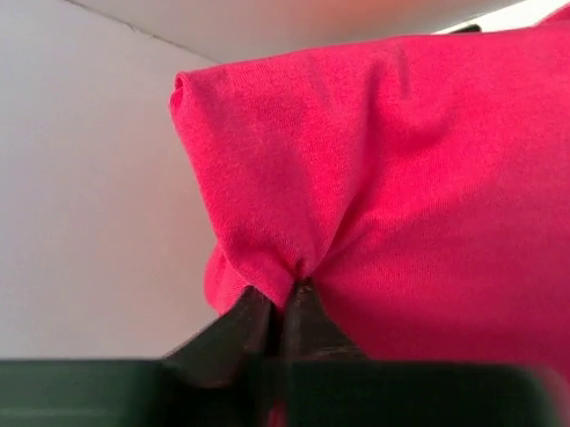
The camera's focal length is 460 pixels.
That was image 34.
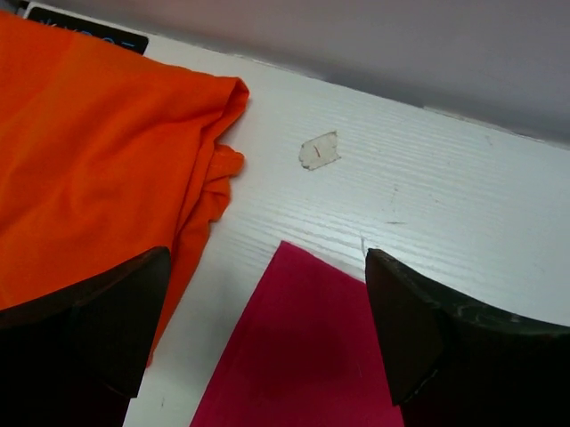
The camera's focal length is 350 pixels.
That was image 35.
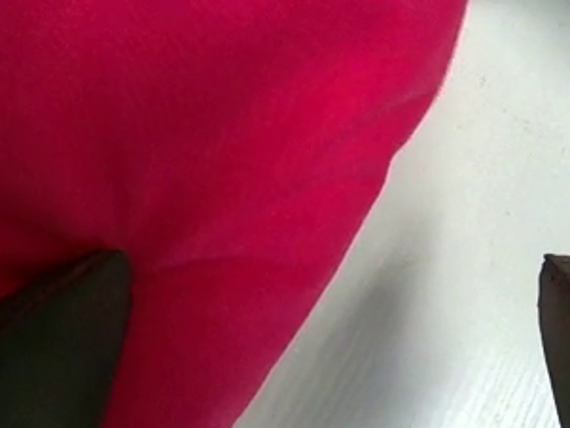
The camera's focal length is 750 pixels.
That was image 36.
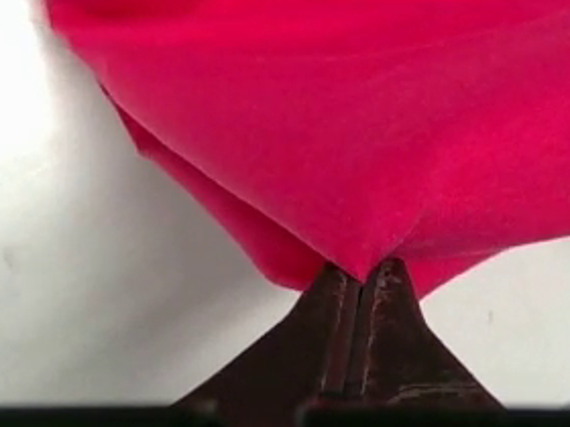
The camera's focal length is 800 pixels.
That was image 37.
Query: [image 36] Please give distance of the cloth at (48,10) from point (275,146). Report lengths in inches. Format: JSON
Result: {"value_in": 2.0}
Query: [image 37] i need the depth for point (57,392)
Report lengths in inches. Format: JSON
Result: {"value_in": 11.4}
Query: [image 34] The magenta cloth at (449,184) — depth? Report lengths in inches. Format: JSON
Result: {"value_in": 5.2}
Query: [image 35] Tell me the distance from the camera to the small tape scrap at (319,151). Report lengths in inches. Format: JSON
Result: {"value_in": 9.3}
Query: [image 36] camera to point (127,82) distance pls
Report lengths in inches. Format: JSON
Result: {"value_in": 5.4}
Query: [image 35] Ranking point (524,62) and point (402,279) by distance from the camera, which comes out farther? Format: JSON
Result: {"value": "point (524,62)"}
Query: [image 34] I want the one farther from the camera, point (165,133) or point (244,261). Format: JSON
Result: {"value": "point (165,133)"}
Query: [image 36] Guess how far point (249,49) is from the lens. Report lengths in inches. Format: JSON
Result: {"value_in": 5.6}
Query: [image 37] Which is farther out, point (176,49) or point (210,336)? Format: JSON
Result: {"value": "point (210,336)"}
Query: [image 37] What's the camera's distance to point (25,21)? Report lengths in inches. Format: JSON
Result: {"value_in": 10.7}
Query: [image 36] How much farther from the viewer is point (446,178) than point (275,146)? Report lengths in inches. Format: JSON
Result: {"value_in": 2.4}
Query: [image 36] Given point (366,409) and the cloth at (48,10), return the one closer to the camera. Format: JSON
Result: {"value": "cloth at (48,10)"}
